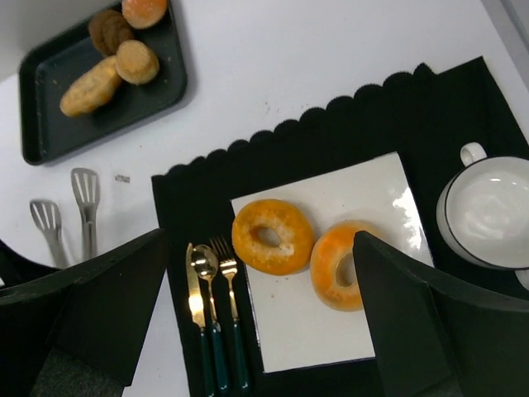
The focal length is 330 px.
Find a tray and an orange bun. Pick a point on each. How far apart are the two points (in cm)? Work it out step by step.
Tray: pixel (52, 65), depth: about 61.4 cm
Orange bun: pixel (142, 14), depth: about 51.7 cm
Difference in the image plane: about 21.6 cm
Depth difference = 61.4 - 51.7 = 9.7 cm
Straight-line distance = sqrt(difference in the image plane^2 + depth difference^2) = sqrt(21.6^2 + 9.7^2) = 23.7 cm
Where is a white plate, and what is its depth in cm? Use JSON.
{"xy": [302, 334], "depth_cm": 37.2}
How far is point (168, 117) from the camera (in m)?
0.505
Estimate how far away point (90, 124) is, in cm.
55.4
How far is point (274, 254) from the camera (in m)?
0.364
